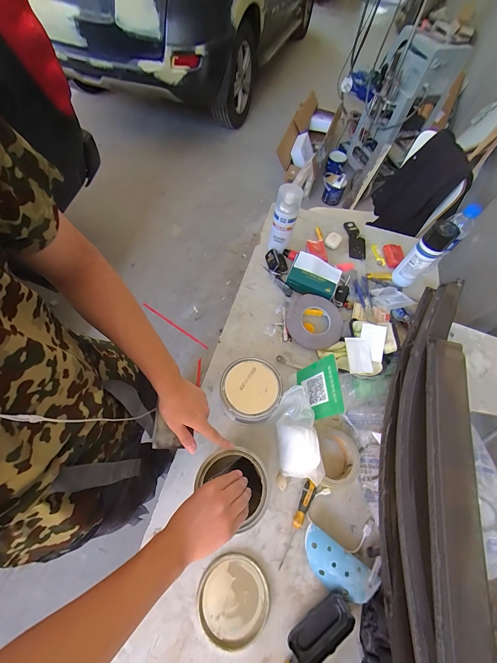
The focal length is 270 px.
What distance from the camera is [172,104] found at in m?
1.890

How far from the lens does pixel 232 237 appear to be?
1.831m

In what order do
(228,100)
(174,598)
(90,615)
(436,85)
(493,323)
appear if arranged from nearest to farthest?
(90,615), (174,598), (493,323), (436,85), (228,100)

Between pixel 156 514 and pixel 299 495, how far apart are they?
271 mm

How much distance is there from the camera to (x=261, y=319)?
71.3 centimetres

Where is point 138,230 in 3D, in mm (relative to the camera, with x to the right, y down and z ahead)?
(-700, -641, 1718)

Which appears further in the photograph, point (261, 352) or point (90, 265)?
point (261, 352)

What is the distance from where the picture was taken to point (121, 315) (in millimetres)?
415

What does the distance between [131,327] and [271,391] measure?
303 millimetres

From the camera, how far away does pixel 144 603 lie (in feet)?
1.018

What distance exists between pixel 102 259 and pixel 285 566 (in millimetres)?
604

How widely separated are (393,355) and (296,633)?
553 mm

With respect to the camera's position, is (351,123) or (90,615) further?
(351,123)

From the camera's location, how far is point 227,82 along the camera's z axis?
6.686 feet

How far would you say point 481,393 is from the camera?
3.226 feet

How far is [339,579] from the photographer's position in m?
0.466

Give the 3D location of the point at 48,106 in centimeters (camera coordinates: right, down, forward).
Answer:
(-71.9, -80.8, 96.6)

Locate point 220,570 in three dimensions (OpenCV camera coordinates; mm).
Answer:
(-49, 420, 474)

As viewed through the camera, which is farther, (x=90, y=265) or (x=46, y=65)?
(x=46, y=65)

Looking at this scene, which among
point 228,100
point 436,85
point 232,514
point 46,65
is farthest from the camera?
point 228,100

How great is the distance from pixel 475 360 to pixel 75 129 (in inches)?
71.40

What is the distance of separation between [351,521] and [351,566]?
0.225ft

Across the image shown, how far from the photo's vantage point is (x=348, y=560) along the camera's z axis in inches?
18.76
